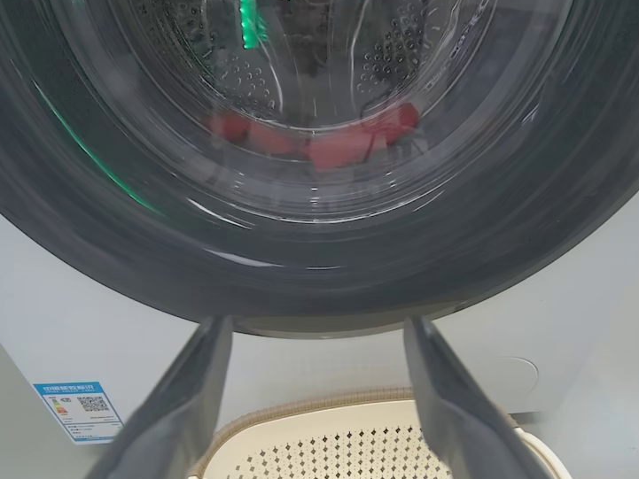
Question: Which is farther out, pixel x=394, y=189 or pixel x=298, y=438? Use a full sentence.
Answer: Seen from the camera, of pixel x=394, y=189 and pixel x=298, y=438 the further one is pixel x=298, y=438.

Question: For this image, determine the depth of pixel x=582, y=290. Measure in m. Use a full sentence.
Answer: The z-distance from the camera to pixel x=582, y=290 is 0.369 metres.

Question: Which one's nearer, the washing machine door located at x=26, y=204 or the point located at x=326, y=145? Use a full sentence.
Answer: Comparing the washing machine door located at x=26, y=204 with the point located at x=326, y=145, the nearer to the camera is the washing machine door.

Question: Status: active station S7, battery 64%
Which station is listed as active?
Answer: The active station is S7.

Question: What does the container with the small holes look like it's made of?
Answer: It looks like it's made of plastic.

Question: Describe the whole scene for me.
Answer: A gripper is facing the round door of a white front-loading machine, with something red visible through the glass. A cream basket with rows of holes sits below, and a blue and white label with a QR code is on the lower left. Green light reflects off the door.

Question: Measure the straight-line distance from the washing machine door located at x=26, y=204 to the point located at x=326, y=145. Measure in m. Use a full sentence.
Answer: In the real scene, the washing machine door located at x=26, y=204 and the point located at x=326, y=145 are separated by 0.207 metres, point to point.

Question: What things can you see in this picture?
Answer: I can see a front-loading washing machine with something red behind its round door, a blue and white label, a cream basket with holes, and two dark gripper fingers.

